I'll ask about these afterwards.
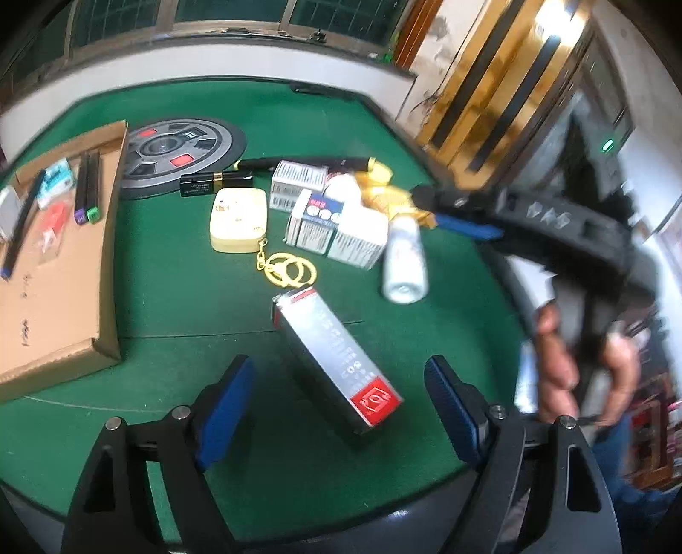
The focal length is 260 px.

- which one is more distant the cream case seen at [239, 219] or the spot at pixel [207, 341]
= cream case seen at [239, 219]
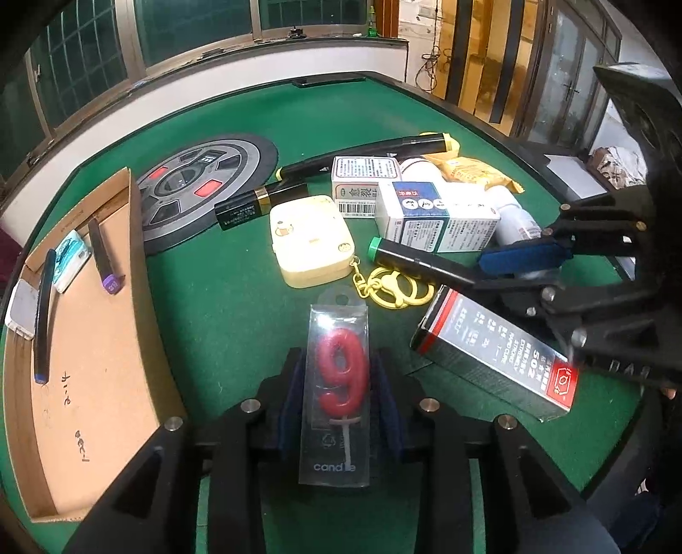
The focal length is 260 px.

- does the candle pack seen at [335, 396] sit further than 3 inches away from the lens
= Yes
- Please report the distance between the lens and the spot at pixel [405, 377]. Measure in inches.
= 3.7
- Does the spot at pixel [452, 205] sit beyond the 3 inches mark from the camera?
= Yes
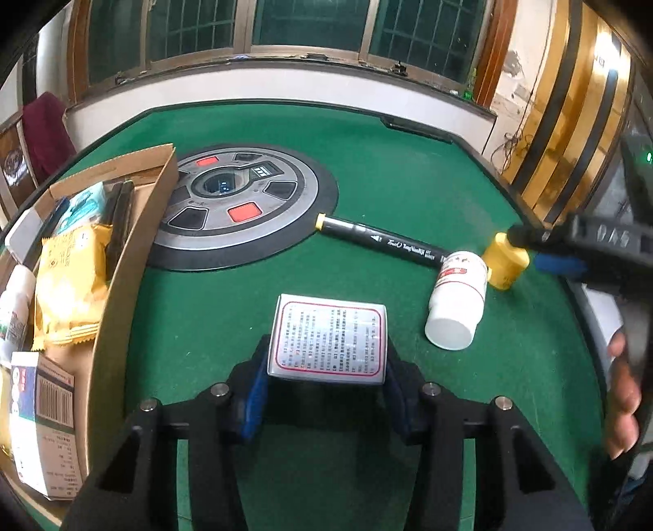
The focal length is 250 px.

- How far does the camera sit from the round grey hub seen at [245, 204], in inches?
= 7.9
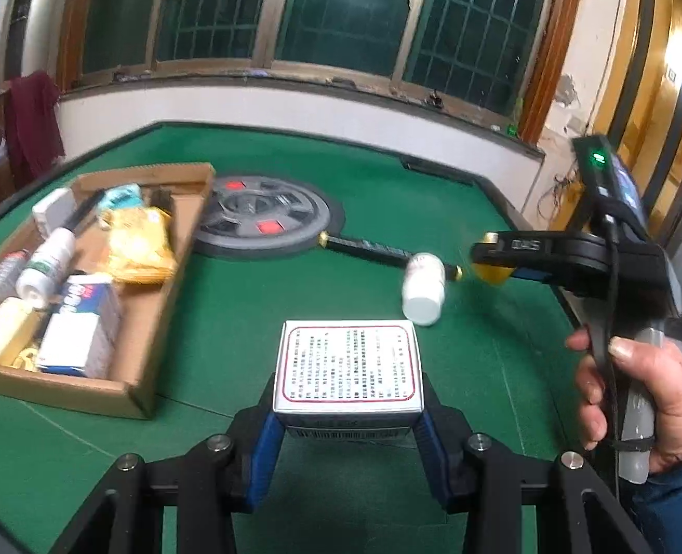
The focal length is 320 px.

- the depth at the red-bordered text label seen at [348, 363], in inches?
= 4.0
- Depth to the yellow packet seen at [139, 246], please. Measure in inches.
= 8.1
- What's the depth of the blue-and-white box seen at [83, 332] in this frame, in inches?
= 5.3
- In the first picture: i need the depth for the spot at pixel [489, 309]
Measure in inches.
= 9.7
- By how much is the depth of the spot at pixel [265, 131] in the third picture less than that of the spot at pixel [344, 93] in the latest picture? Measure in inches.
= 33.8
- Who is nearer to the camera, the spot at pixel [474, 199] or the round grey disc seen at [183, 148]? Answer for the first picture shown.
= spot at pixel [474, 199]
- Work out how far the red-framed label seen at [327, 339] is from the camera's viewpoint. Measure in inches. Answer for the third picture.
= 3.8
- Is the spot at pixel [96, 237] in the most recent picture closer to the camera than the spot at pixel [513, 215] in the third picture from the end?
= No
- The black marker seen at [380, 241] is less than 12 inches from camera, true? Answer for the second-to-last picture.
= Yes
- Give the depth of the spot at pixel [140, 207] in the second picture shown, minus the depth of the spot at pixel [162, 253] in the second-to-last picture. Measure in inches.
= 2.0
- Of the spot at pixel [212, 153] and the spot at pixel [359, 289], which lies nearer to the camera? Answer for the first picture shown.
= spot at pixel [359, 289]
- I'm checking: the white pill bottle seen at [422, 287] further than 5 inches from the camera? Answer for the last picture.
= Yes
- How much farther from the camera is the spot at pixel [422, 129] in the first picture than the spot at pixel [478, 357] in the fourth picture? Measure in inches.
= 46.1
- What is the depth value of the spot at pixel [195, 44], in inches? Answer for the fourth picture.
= 47.0
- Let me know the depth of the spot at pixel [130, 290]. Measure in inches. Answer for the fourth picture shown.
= 8.4
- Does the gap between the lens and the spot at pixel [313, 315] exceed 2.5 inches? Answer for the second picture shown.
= Yes
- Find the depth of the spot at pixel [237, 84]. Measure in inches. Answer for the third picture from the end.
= 34.2
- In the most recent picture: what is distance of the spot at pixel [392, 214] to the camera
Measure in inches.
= 16.6
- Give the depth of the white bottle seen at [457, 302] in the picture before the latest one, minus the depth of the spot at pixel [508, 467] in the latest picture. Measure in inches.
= 2.6
